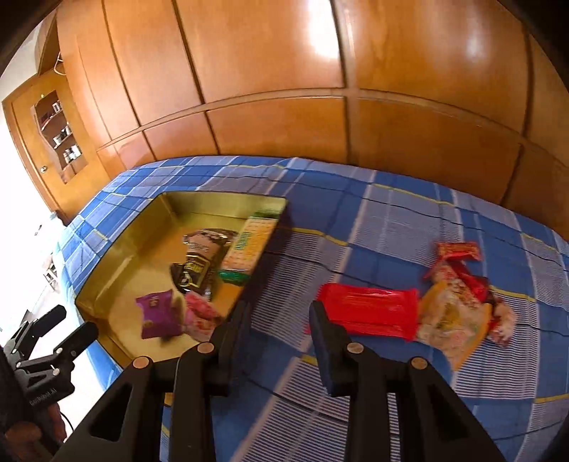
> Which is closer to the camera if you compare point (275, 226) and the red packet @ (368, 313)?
the red packet @ (368, 313)
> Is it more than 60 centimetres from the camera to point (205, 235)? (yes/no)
no
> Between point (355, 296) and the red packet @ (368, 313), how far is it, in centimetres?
2.4 centimetres
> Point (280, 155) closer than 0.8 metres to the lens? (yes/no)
yes
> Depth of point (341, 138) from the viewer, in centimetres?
41.2 centimetres
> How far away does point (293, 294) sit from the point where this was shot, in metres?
0.246 metres
